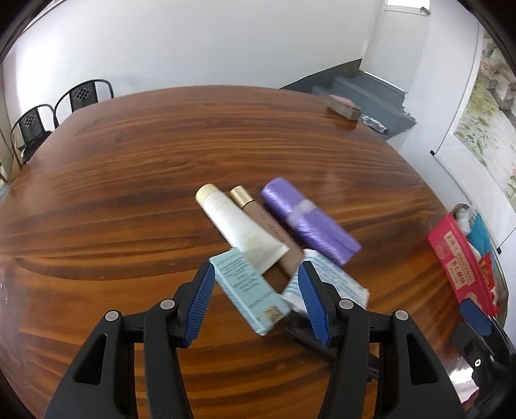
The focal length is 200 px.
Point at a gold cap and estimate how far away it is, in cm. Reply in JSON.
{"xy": [242, 197], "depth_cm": 19.3}
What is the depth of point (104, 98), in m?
1.12
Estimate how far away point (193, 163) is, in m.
0.25
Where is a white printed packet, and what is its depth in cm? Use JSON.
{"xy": [339, 280], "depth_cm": 14.2}
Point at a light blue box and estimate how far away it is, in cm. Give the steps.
Pixel: (248, 290)
Edge pixels: (231, 302), (261, 275)
Apparent size = √((261 − 231)² + (302 − 275)²) = 40 px
Real size ≈ 2.8 cm
Distance = focal length × real size / apparent size = 200 × 2.8 / 40 = 14.0 cm
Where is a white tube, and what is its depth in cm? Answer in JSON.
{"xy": [235, 222], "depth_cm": 17.0}
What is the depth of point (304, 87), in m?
1.57
